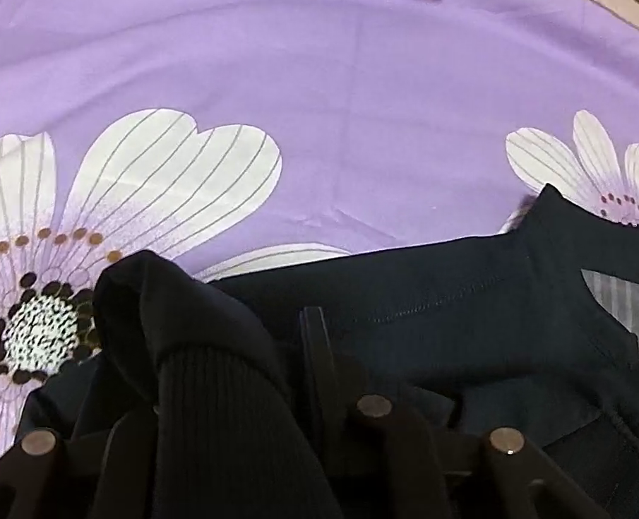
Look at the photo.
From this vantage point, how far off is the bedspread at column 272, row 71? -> 23.0 cm
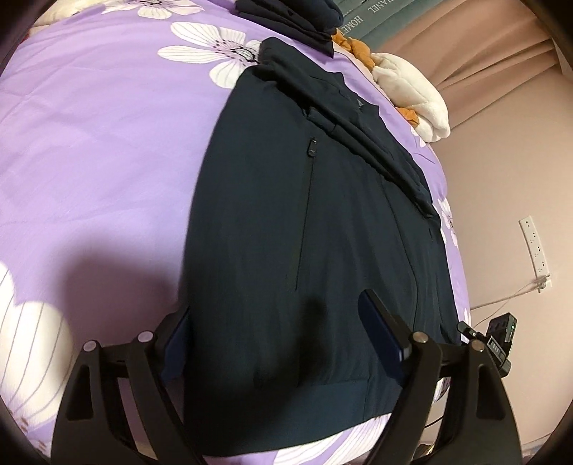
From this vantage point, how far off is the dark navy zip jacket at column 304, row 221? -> 17.5 cm
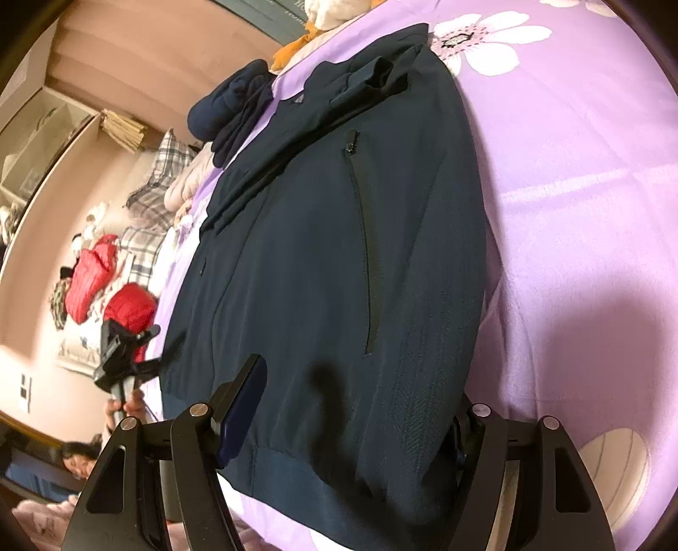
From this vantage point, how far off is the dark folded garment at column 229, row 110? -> 57.6 cm
